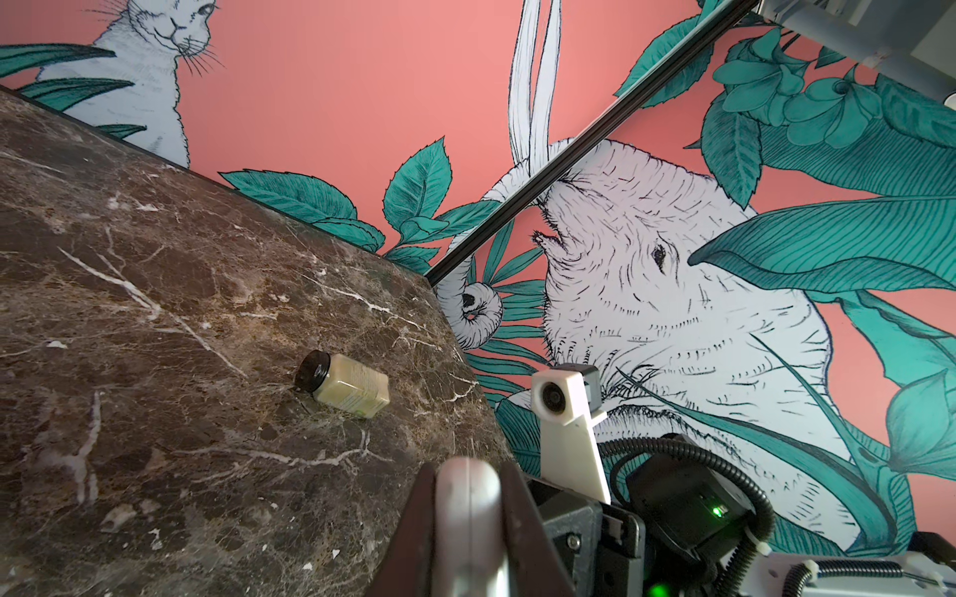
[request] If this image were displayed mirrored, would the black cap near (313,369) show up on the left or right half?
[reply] Right.
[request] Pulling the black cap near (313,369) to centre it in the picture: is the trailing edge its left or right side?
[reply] Left.
